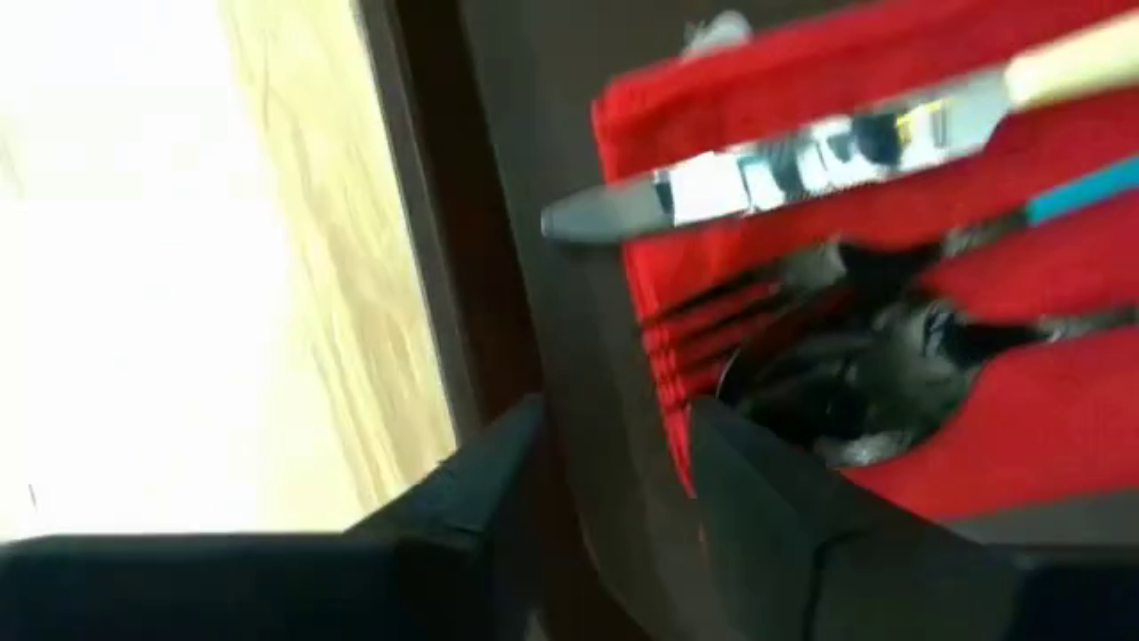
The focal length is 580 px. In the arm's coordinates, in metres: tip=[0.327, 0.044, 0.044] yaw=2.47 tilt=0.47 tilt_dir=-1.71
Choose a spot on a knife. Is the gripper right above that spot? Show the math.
Knife: pixel (803, 152)
Going straight down, the gripper lands at: (654, 406)
Error right in the picture ≈ 0.037 m
Error up in the picture ≈ 0.060 m
Picture right, in the arm's axes = (cos(yaw), sin(yaw)) = (cos(2.47), sin(2.47)) = (-0.783, 0.622)
Picture up, in the arm's axes = (-sin(yaw), cos(yaw)) = (-0.622, -0.783)
Move = error right × picture right + error up × picture up = 0.037 × (-0.783, 0.622) + 0.060 × (-0.622, -0.783) = (-0.066, -0.024) m
Target = tip + move = (0.327, 0.044) + (-0.066, -0.024) = (0.261, 0.020) m
Length of the move = √((-0.066)² + (-0.024)²) = 0.070 m
Lined up (within 0.02 m)? 0.070 ≥ 0.02, so no
